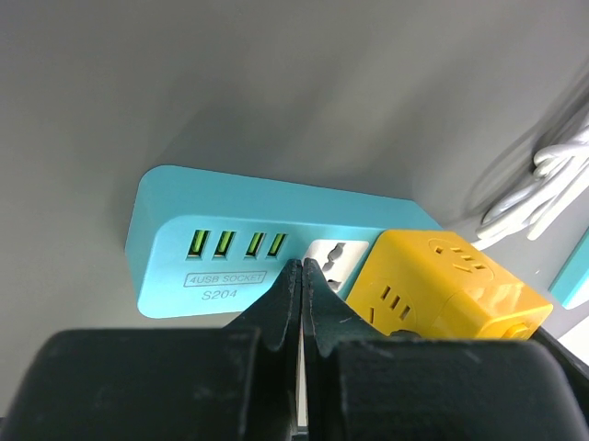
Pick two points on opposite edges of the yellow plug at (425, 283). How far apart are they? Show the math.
Actual size ≈ 7.7 cm
Endpoints: (356, 281), (530, 288)
Apparent size = √((530 − 356)² + (288 − 281)²) = 174 px
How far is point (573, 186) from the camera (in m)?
0.228
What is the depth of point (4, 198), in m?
0.117
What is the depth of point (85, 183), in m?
0.125
